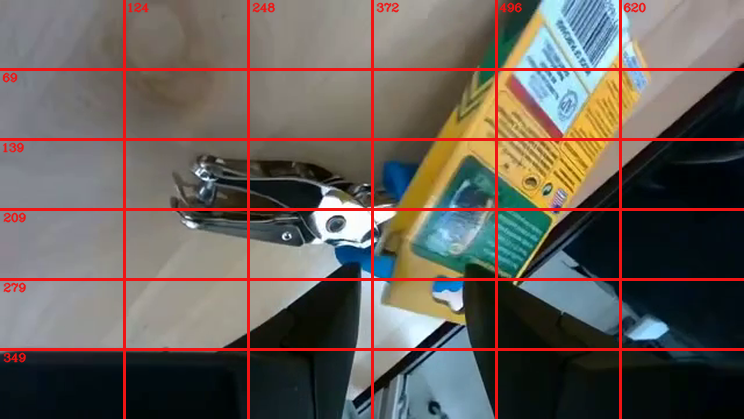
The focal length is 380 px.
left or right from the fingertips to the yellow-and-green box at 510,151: right
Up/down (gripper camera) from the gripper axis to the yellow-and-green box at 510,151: up
